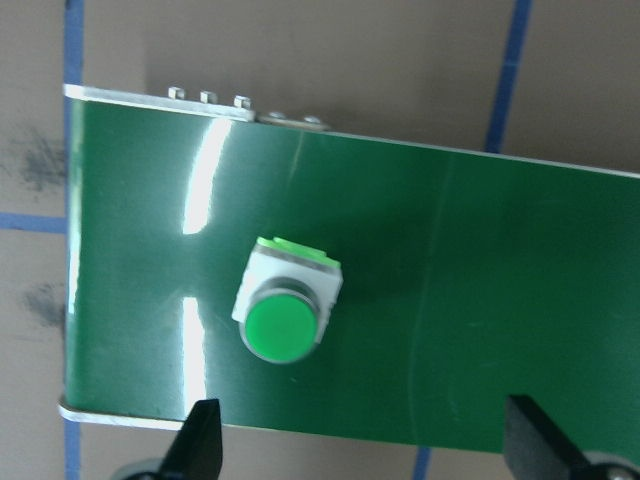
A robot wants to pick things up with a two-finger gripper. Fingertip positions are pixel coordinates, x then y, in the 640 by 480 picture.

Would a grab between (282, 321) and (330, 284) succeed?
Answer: No

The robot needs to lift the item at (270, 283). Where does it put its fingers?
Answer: [[220, 268], [352, 312]]

